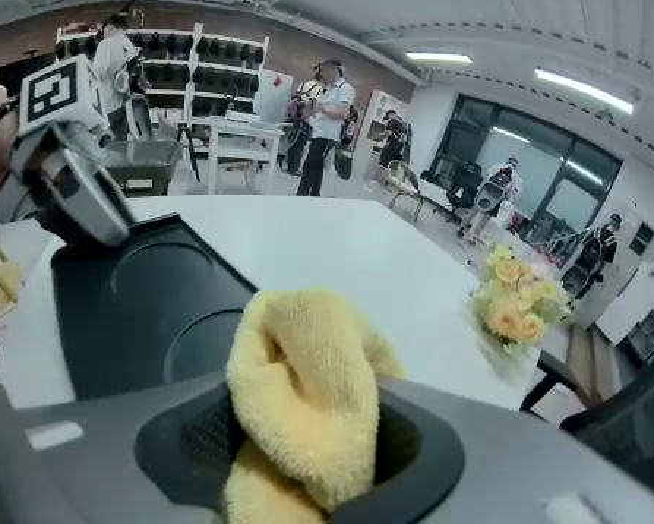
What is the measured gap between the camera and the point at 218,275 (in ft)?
0.566

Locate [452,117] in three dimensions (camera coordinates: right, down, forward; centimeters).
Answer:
(291.8, -322.1, 418.4)

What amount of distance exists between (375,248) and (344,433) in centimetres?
42.4

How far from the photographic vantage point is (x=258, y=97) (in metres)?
2.861

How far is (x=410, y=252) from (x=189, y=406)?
0.509m

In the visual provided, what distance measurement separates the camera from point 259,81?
2.715 m

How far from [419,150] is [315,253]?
536.3cm

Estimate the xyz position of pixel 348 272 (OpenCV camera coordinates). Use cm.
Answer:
(3.7, 1.8, 37.1)

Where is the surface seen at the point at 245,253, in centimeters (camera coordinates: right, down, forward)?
(-12.9, -1.3, 33.1)

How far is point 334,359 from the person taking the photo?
76mm

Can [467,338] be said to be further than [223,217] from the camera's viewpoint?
No

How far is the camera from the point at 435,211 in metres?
4.296

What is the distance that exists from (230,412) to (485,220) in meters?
4.236

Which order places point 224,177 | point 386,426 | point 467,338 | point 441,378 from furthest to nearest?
1. point 224,177
2. point 467,338
3. point 441,378
4. point 386,426

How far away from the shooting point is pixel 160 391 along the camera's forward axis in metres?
0.058

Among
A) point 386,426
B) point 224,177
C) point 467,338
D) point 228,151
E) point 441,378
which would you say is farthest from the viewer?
point 224,177

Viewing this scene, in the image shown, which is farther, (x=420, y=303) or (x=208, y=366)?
(x=420, y=303)

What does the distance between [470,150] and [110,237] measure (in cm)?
563.0

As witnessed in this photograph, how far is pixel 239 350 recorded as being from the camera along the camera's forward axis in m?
0.087

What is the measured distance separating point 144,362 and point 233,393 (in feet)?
0.255

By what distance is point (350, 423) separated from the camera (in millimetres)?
69

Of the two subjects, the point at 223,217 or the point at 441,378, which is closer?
the point at 441,378

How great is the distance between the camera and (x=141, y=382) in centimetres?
9.2
